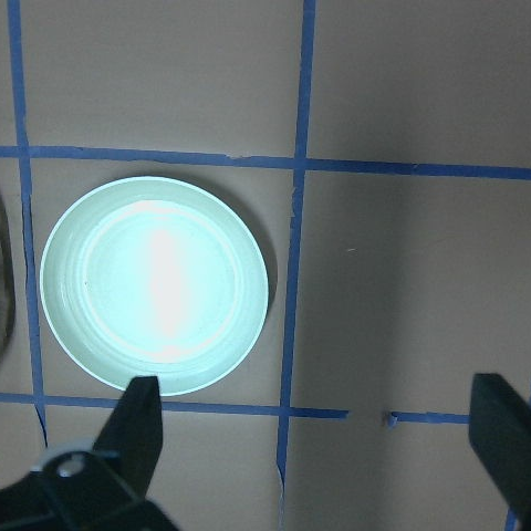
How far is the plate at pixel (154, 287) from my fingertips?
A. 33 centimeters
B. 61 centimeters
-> A
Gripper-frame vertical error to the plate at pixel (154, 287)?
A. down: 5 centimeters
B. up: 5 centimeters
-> A
